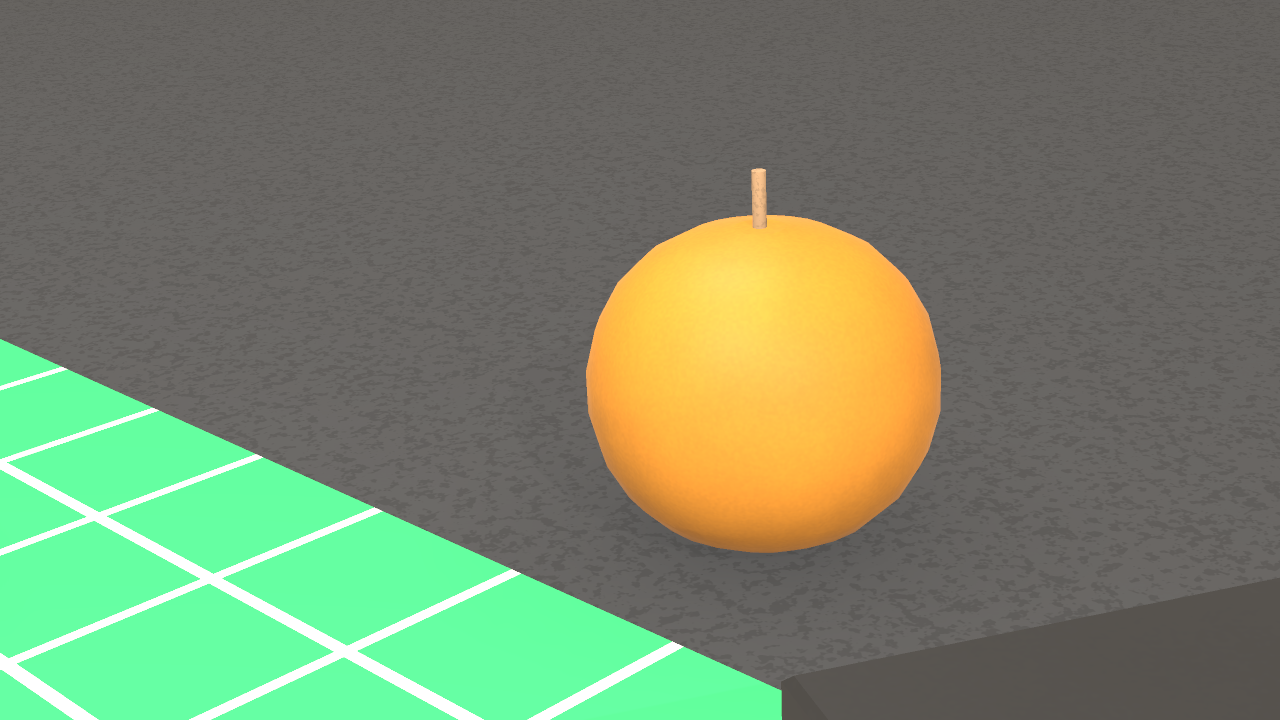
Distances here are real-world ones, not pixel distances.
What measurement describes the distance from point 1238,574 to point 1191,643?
0.183 meters

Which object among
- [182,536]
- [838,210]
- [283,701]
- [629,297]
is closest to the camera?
[283,701]

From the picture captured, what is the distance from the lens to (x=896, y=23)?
0.796 metres

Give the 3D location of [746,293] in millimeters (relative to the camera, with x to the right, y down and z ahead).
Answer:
(18, -11, 315)

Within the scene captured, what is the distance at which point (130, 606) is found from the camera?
0.334 meters

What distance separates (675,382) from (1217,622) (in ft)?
0.536

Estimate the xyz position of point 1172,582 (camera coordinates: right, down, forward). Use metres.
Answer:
(0.091, 0.038, 0.327)

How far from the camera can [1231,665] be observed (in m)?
0.152

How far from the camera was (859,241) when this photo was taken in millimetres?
336

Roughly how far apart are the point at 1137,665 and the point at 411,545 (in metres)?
0.216

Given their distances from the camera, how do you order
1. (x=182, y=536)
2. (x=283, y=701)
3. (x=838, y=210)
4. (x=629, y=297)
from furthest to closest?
(x=838, y=210), (x=182, y=536), (x=629, y=297), (x=283, y=701)

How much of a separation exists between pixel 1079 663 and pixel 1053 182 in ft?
1.393

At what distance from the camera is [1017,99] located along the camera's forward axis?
2.168ft

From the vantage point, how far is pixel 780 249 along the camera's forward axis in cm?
32.3

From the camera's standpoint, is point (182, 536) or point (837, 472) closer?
point (837, 472)

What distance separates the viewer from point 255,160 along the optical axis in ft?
2.054

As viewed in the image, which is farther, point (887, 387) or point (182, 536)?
point (182, 536)

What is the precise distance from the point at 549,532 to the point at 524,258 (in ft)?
0.558

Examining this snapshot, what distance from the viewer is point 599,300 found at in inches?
18.85

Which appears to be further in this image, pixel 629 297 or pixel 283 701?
pixel 629 297

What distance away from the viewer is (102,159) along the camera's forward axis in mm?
636

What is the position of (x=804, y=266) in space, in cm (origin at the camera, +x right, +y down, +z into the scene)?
(2.8, -1.6, 32.0)

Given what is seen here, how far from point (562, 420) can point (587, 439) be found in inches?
0.48
